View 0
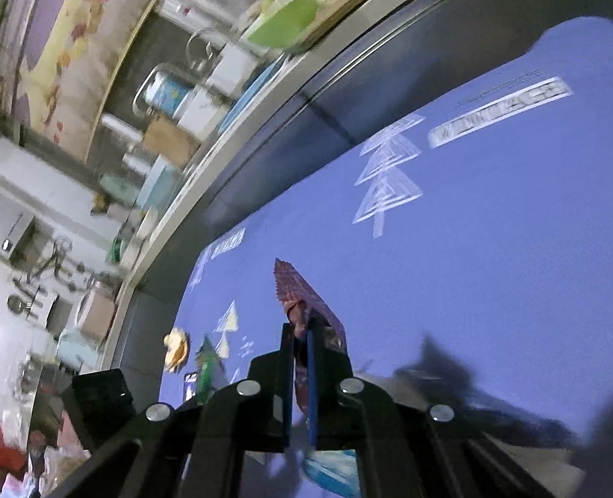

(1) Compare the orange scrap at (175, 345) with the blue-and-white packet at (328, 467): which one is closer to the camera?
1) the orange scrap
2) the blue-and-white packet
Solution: 2
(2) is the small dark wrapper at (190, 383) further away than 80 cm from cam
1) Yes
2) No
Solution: 2
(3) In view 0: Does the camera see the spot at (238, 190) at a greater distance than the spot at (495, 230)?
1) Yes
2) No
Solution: 1
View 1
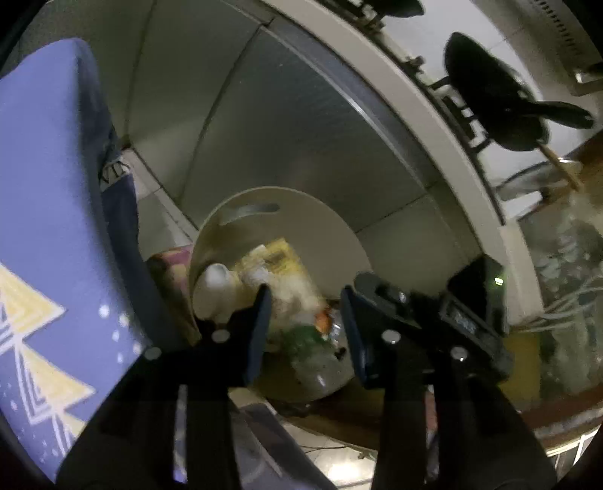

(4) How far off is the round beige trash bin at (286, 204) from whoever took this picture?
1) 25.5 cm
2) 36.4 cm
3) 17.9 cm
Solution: 1
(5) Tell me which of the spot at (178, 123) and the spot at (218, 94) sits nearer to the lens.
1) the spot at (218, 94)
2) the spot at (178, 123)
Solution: 1
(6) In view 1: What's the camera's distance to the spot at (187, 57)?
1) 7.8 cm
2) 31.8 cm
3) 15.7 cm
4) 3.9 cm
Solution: 2
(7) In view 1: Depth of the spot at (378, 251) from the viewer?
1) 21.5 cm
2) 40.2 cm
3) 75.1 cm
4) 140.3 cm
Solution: 2
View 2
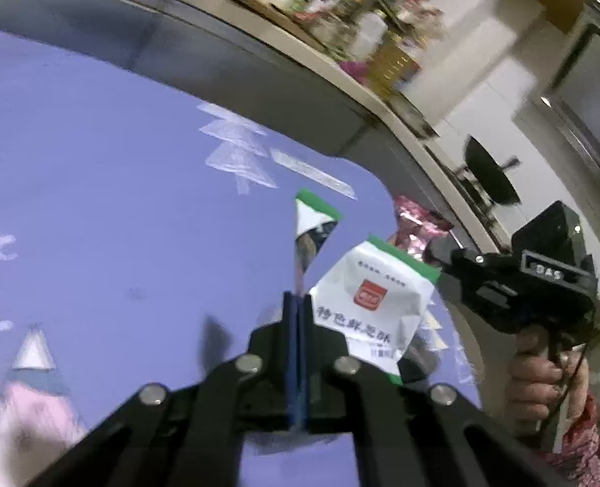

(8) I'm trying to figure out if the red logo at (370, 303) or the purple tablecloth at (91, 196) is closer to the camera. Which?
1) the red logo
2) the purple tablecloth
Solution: 1
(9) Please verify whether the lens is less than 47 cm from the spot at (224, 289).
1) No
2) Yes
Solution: 2
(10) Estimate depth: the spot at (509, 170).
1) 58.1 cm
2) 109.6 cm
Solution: 2
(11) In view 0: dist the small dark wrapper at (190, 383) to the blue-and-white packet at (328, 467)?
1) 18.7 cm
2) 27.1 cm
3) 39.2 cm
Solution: 3
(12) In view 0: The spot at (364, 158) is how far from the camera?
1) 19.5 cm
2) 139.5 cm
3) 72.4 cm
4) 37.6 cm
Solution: 4
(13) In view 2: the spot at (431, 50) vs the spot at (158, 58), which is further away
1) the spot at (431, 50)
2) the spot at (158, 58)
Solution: 1
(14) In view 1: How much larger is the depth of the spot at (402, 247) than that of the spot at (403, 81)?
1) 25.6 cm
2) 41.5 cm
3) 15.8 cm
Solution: 3
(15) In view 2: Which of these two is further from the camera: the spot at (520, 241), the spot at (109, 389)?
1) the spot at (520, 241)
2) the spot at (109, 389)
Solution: 1
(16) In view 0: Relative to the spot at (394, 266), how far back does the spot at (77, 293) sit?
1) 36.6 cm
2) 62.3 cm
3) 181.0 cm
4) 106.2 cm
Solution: 4
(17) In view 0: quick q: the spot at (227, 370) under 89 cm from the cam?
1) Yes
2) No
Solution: 1
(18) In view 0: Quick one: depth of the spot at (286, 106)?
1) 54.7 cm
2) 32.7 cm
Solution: 1
